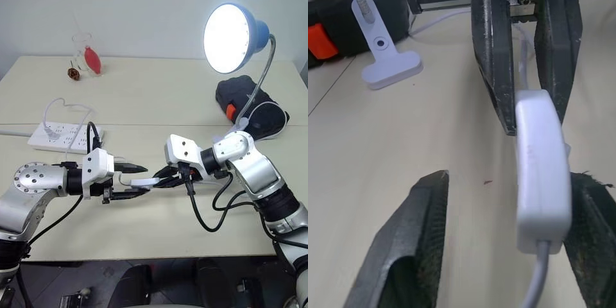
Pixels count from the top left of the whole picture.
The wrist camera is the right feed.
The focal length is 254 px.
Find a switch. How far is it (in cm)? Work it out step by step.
Location: (542, 167)
Edge pixels: (517, 172), (569, 171)
Size in the image = sqrt((569 - 517)^2 + (172 - 171)^2) = 52 px
True size: about 1.4 cm
Distance from the camera = focal length * true size / size in the image = 254 * 1.4 / 52 = 6.8 cm
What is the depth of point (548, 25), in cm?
9.8
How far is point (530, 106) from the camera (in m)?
0.09
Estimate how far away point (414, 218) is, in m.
0.07
